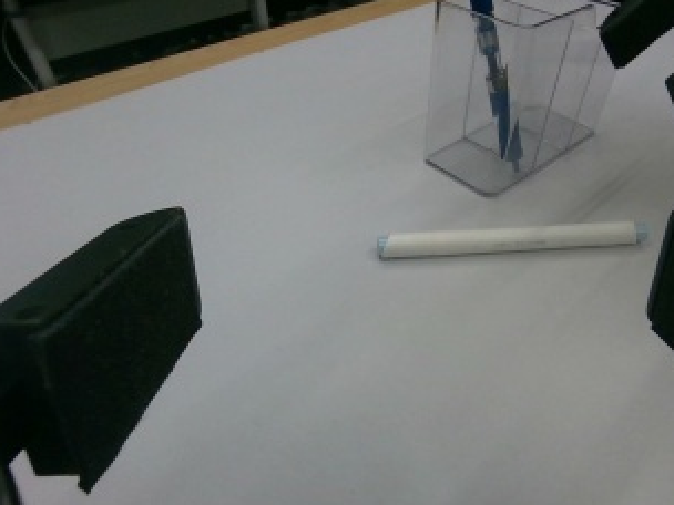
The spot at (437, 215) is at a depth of 0.28 metres.
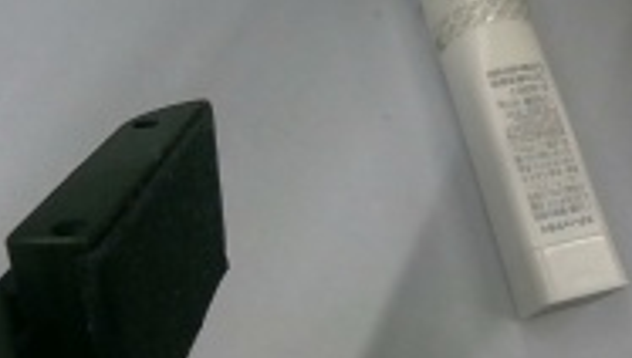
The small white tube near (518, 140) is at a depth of 0.15 metres.
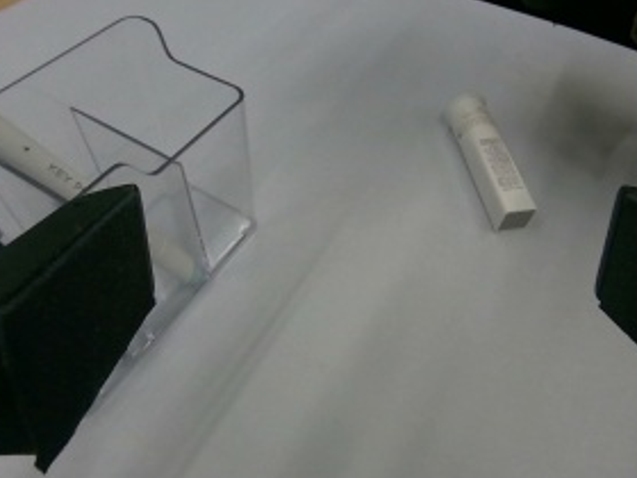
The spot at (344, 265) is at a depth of 0.25 metres.
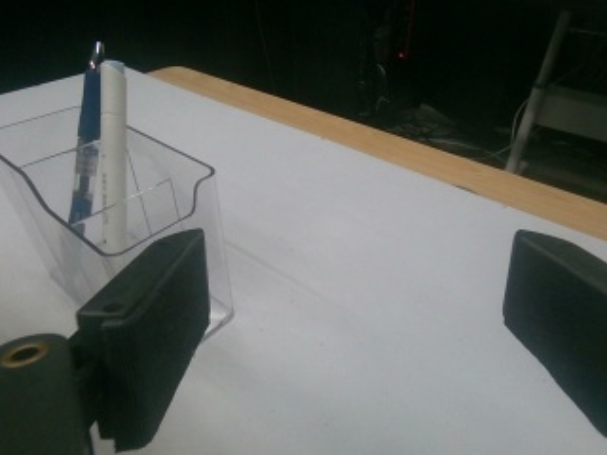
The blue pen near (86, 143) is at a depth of 0.23 metres.
